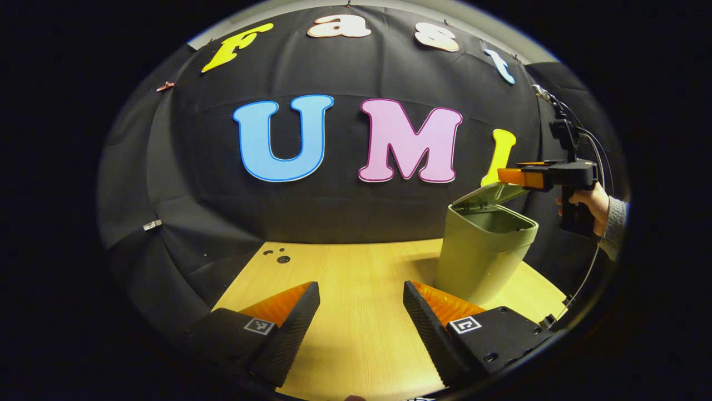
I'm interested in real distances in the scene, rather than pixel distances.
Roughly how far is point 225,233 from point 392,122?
80.9cm

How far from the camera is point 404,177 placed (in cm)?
56.5

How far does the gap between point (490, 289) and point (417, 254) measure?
1.175ft

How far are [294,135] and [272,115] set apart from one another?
0.109 meters

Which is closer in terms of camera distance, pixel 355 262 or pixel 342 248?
pixel 355 262

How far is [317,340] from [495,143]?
91.6 centimetres

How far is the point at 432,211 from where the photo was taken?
63.2cm

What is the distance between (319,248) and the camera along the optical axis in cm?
71.8

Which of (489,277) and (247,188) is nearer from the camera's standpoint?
(489,277)

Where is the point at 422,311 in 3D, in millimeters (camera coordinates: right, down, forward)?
(44, 78, 94)

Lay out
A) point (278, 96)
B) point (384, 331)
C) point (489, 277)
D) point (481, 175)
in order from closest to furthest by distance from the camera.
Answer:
1. point (489, 277)
2. point (384, 331)
3. point (278, 96)
4. point (481, 175)

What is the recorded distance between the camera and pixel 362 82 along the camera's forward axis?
1.350 feet

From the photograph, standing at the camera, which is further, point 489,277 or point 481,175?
point 481,175

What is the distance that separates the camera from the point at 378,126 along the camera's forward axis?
47.9cm

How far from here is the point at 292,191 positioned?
57.0cm

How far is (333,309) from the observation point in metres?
0.400

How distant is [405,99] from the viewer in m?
0.440

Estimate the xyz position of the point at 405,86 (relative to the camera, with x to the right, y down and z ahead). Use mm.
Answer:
(153, -428, 419)

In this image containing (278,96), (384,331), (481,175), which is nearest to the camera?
(384,331)

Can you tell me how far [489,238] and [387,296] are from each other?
0.334 m

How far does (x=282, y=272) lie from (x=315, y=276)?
120mm

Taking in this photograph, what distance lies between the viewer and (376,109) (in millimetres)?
453

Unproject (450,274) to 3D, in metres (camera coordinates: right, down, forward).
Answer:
(0.246, 0.201, 0.388)
